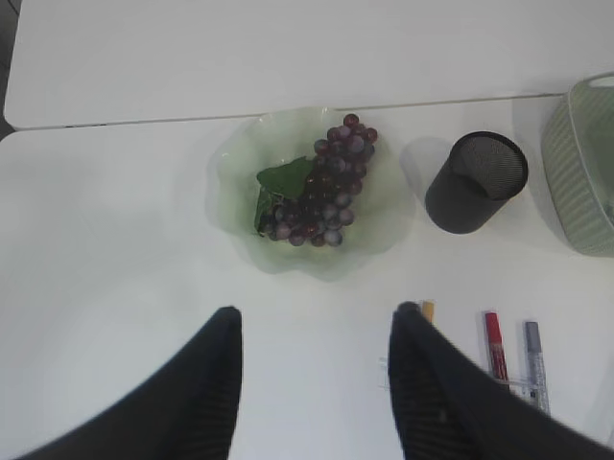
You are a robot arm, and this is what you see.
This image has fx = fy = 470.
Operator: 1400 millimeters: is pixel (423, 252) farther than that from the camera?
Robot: No
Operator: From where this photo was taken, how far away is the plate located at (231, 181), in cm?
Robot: Looks like 54.5 centimeters.
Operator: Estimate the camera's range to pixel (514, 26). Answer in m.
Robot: Approximately 0.712 meters.
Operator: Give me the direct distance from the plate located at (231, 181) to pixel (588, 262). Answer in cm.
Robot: My estimate is 43.5 centimeters.
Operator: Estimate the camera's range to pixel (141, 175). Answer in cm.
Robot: Somewhere near 59.4 centimeters.
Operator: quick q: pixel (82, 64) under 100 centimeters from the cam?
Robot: Yes
